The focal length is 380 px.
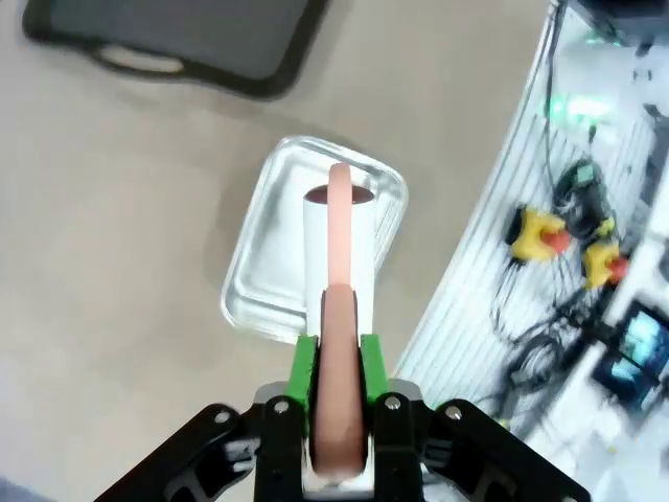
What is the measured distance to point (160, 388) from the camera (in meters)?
0.414

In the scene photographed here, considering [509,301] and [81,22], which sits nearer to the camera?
[81,22]

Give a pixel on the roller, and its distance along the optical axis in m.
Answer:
(336, 224), 0.178 m

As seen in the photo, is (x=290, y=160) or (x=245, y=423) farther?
(x=290, y=160)

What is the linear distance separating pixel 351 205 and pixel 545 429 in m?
0.963

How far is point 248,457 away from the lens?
103 mm

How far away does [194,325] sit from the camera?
39.7 cm

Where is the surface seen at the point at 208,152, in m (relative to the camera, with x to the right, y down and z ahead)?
(-0.119, -0.099, 0.337)

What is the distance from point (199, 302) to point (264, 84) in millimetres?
233

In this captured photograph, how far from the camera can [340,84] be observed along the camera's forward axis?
1.119ft

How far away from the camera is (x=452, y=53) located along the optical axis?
351mm

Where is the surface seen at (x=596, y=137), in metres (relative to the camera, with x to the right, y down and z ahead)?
(0.493, -0.224, 0.569)

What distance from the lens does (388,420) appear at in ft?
0.325

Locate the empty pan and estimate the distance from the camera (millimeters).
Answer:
(261, 283), 386 millimeters

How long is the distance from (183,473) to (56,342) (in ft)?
1.350

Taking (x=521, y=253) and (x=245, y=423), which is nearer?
(x=245, y=423)

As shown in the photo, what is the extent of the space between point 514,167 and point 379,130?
1.125 feet

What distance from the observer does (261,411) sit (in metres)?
0.108

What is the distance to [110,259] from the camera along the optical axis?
350mm
